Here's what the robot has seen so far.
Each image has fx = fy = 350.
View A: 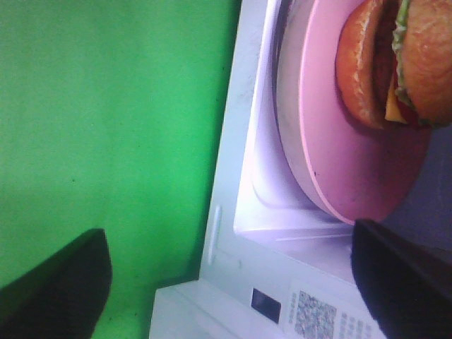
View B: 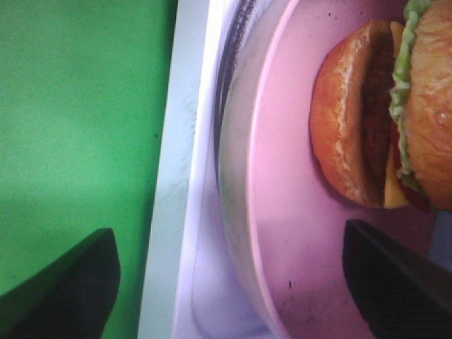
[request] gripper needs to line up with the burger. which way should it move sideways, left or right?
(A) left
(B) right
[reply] B
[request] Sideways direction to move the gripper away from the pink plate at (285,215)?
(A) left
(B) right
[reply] A
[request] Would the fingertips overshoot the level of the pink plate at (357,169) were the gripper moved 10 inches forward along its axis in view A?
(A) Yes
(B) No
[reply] A
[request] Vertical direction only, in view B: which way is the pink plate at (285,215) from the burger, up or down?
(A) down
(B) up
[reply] A
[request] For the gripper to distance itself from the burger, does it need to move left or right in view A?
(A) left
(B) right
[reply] A
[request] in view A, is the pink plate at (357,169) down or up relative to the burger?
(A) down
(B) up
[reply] A
